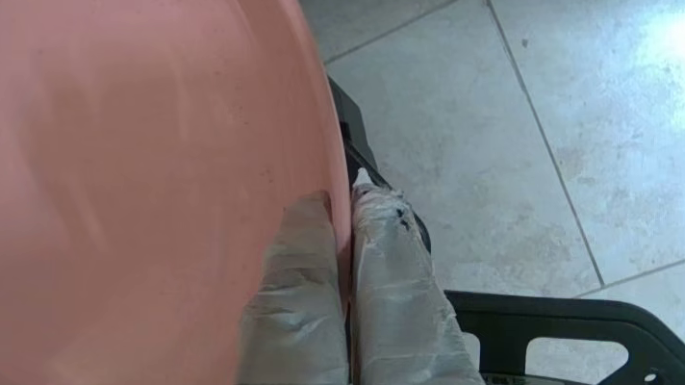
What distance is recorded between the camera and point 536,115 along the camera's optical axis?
62.6 cm

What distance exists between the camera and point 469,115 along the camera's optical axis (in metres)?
0.64

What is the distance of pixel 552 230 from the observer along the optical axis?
643 mm

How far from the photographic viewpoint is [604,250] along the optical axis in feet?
2.08

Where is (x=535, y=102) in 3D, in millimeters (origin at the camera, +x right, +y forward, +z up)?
(186, 625, 86)

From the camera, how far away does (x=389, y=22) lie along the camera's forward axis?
64.3 cm

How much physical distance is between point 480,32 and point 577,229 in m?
0.22

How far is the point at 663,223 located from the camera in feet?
2.03

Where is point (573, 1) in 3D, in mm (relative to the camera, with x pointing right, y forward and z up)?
(211, 600, 174)

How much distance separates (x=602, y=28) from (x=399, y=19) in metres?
0.19

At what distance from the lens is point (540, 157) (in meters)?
0.63

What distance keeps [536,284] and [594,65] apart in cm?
22.2

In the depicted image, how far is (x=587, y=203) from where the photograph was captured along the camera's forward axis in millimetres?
630

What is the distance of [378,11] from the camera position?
643mm

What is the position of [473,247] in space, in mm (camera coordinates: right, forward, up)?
(137, 665, -60)

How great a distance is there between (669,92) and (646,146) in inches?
2.02
